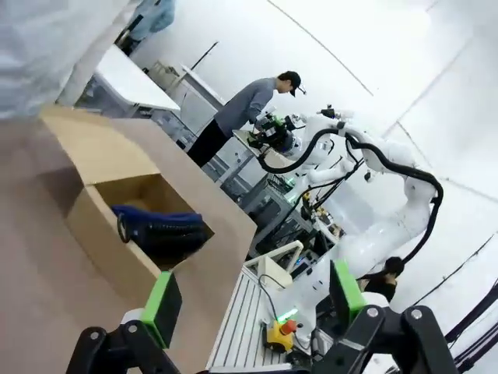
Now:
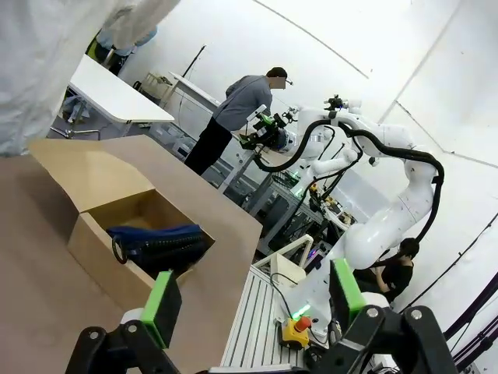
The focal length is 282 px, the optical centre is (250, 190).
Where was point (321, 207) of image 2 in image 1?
[312, 216]
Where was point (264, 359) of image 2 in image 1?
[247, 360]
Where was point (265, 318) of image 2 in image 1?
[251, 318]
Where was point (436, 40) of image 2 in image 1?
[446, 67]
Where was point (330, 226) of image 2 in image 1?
[318, 236]
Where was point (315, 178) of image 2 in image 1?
[310, 187]
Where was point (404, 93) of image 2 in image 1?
[407, 115]
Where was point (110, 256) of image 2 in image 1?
[112, 234]
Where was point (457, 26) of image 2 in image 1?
[468, 55]
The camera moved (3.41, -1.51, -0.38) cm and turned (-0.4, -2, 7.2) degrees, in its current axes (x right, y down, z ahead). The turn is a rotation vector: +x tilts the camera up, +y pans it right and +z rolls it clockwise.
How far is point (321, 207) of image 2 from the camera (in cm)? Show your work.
In image 1: (312, 216)
Lens distortion: small
Without the rotation = (312, 216) rotated by (0.4, 2, -7.2) degrees = (325, 206)
Parallax in x = 325 - 321 = 4 px, too small to triangulate
Depth ≈ 248.1 cm
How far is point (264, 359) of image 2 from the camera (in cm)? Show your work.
In image 1: (247, 360)
Lens distortion: too large to triangulate
Depth ≈ 67.0 cm
